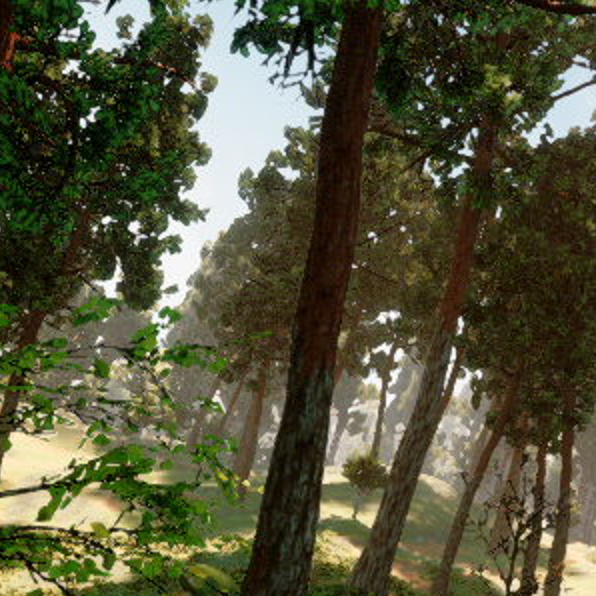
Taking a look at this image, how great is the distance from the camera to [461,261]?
25.9 meters

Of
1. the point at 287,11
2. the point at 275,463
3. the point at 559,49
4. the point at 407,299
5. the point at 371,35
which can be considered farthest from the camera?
the point at 407,299

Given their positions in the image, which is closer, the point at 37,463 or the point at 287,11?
the point at 287,11

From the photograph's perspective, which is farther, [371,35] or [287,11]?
[371,35]

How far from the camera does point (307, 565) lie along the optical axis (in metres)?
8.46

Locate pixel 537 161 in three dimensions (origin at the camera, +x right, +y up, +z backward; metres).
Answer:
(9.49, 5.25, -24.96)

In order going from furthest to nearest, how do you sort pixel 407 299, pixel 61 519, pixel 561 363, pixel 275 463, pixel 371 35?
pixel 407 299
pixel 61 519
pixel 561 363
pixel 371 35
pixel 275 463

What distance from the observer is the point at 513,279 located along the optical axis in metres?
30.7

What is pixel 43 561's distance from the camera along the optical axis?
8.31 metres

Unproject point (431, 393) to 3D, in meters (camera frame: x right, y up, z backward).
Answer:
(5.35, -3.82, -24.53)

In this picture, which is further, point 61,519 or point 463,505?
point 61,519

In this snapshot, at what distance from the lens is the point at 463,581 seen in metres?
33.7

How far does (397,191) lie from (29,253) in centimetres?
2700

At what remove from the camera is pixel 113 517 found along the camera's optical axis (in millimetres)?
39439

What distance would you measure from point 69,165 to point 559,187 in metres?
23.9

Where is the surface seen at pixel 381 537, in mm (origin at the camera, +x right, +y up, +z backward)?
(3189, -9014, -22918)

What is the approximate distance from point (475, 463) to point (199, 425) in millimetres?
31639

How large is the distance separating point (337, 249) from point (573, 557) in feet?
179

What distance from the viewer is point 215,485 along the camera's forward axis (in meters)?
53.7

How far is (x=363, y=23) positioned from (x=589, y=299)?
2120 cm

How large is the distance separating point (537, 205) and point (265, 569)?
2654 cm

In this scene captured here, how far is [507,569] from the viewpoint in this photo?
144 feet

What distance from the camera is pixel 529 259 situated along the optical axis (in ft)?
96.2
